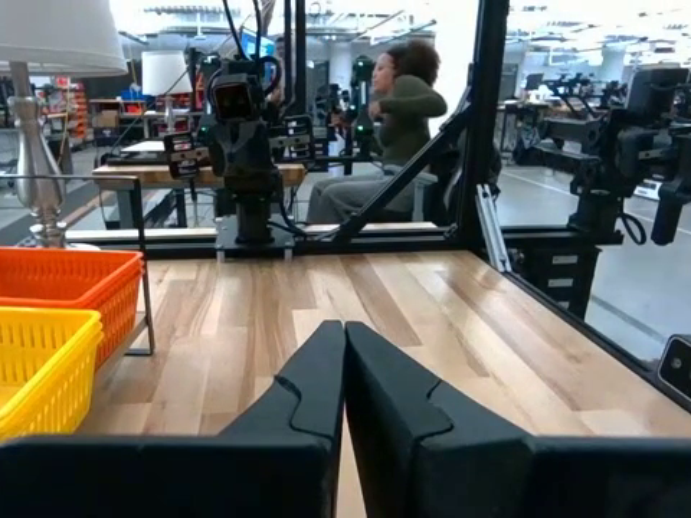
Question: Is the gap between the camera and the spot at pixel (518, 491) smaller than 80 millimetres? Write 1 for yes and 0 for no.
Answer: 1

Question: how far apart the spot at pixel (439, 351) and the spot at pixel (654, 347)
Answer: 2352 millimetres

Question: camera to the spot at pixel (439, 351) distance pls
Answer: 497 millimetres

